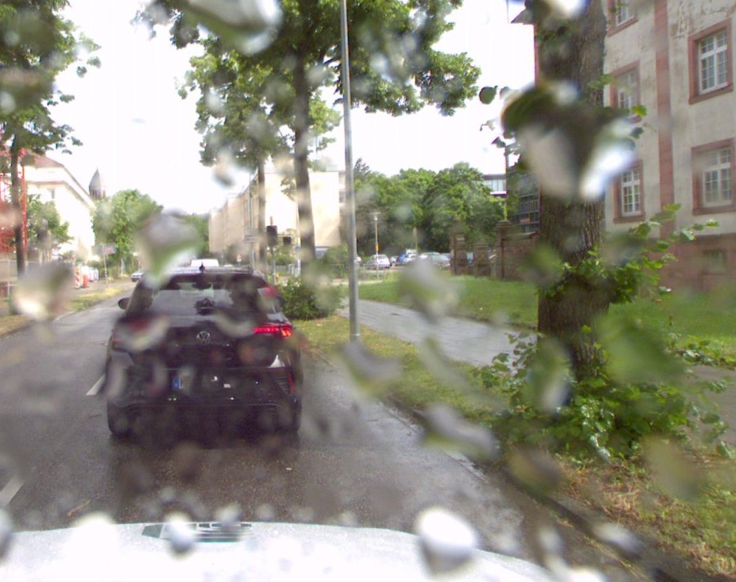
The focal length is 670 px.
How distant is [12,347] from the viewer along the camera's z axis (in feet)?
41.1

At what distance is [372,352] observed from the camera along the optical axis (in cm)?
1138

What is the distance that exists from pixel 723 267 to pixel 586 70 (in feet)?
62.5

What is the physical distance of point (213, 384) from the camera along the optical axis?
5.34 metres

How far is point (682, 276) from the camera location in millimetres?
24209

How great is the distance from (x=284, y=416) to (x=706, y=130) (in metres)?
20.8

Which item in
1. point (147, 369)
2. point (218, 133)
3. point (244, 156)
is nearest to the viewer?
point (147, 369)

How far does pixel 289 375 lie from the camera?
5.63 m

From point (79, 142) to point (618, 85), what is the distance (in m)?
15.1

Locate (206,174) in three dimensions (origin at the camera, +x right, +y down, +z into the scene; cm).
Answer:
(-860, -593, 3356)

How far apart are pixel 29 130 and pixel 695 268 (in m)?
20.9

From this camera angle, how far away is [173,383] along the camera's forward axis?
525 cm

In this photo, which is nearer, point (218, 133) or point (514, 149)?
point (514, 149)

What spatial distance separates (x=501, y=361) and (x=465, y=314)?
11.0 m

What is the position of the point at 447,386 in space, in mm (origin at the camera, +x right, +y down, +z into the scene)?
(728, 1031, 7968)

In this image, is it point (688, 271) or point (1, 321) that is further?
point (688, 271)

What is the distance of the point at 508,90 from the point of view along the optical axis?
5.42m

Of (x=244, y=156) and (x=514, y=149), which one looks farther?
(x=244, y=156)

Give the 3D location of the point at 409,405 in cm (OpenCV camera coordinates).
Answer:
(31, 116, 732)

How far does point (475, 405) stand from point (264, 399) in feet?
7.07

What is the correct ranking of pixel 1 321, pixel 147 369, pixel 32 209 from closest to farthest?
1. pixel 147 369
2. pixel 1 321
3. pixel 32 209

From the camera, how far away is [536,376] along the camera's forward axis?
5899mm

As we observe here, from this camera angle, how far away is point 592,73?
5671 millimetres
